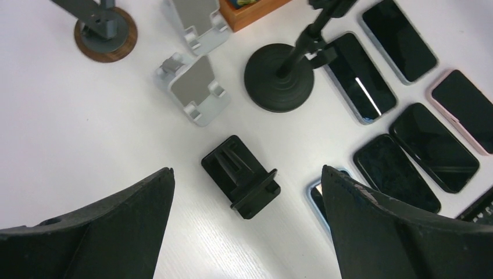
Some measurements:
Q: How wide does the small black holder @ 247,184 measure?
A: About 6.9 centimetres.
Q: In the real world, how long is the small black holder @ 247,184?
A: Best guess, 11.2 centimetres.
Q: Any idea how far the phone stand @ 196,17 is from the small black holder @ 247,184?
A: Looks like 24.6 centimetres.
